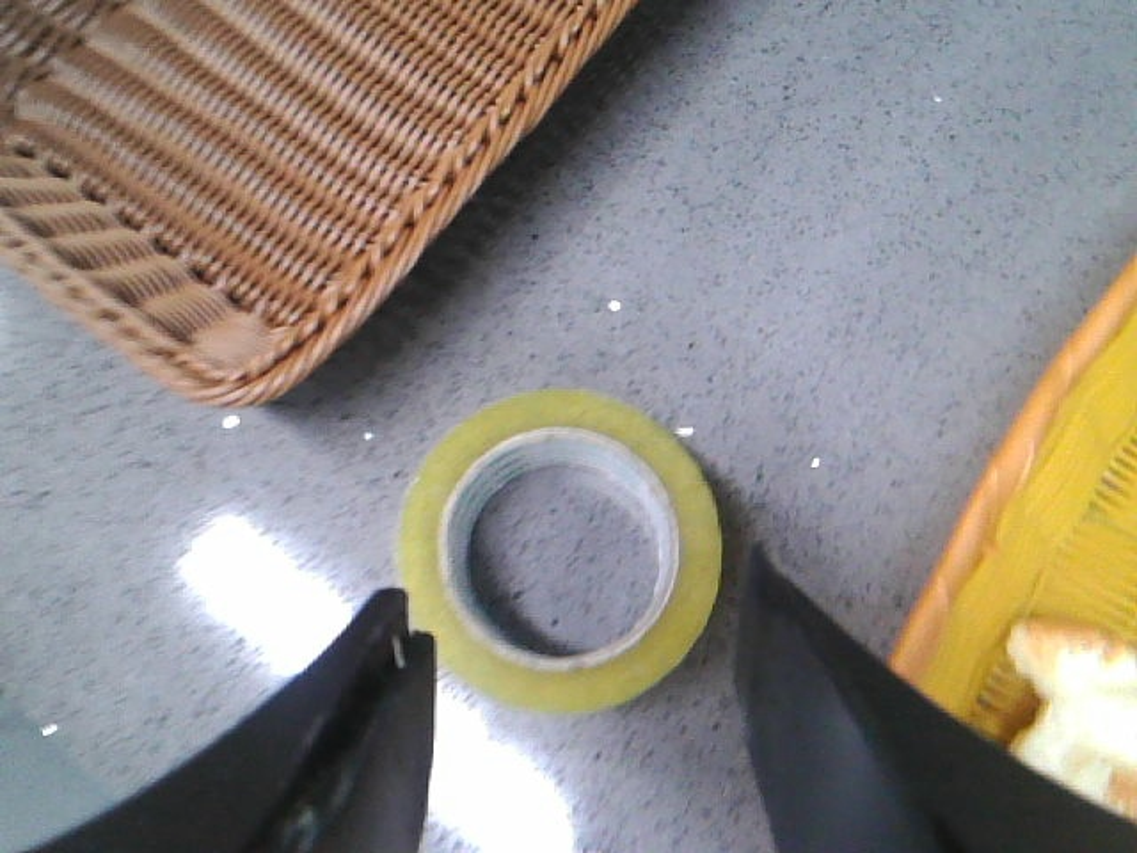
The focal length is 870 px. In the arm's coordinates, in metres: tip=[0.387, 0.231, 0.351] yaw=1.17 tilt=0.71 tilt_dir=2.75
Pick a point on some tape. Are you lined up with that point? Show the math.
Tape: at (542, 427)
Spot straight below the gripper: (592, 693)
Gap right in the image: about -0.015 m
Gap up in the image: about 0.088 m
Image right, in the arm's axes = (cos(yaw), sin(yaw)) = (cos(1.17), sin(1.17)) = (0.390, 0.921)
Image up, in the arm's axes = (-sin(yaw), cos(yaw)) = (-0.921, 0.390)
Move = gap right * image right + gap up * image up = -0.015 * (0.390, 0.921) + 0.088 * (-0.921, 0.390) = (-0.087, 0.021) m
New position = tip + move = (0.387, 0.231) + (-0.087, 0.021) = (0.300, 0.252) m
Length of the move = sqrt((-0.087)^2 + 0.021^2) = 0.089 m
Lined up (within 0.02 m)? 0.089 >= 0.02, so no
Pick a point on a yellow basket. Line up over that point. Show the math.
Yellow basket: at (1043, 542)
Spot straight below the gripper: (592, 693)
Gap right in the image: about 0.161 m
Gap up in the image: about 0.049 m
Image right, in the arm's axes = (cos(yaw), sin(yaw)) = (cos(1.17), sin(1.17)) = (0.390, 0.921)
Image up, in the arm's axes = (-sin(yaw), cos(yaw)) = (-0.921, 0.390)
Move = gap right * image right + gap up * image up = 0.161 * (0.390, 0.921) + 0.049 * (-0.921, 0.390) = (0.018, 0.167) m
New position = tip + move = (0.387, 0.231) + (0.018, 0.167) = (0.405, 0.398) m
Length of the move = sqrt(0.018^2 + 0.167^2) = 0.168 m
Already lined up (within 0.02 m)? 0.168 >= 0.02, so no
